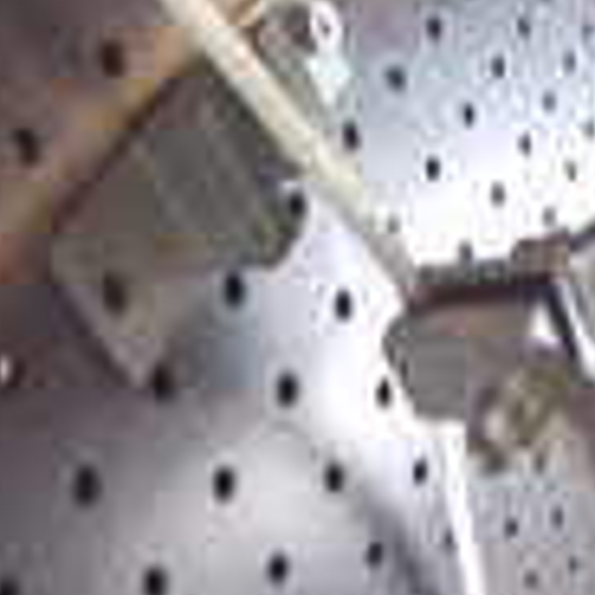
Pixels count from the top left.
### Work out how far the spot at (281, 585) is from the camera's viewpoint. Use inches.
Looks like 6.7 inches.

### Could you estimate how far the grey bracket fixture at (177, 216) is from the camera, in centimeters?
Around 14.6 centimeters.

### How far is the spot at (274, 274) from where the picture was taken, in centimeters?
Roughly 16.8 centimeters from the viewpoint.

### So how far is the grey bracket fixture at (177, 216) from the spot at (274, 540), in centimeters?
It's about 6.6 centimeters.

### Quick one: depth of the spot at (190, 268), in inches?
Around 5.8 inches.

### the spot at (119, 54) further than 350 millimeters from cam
No.

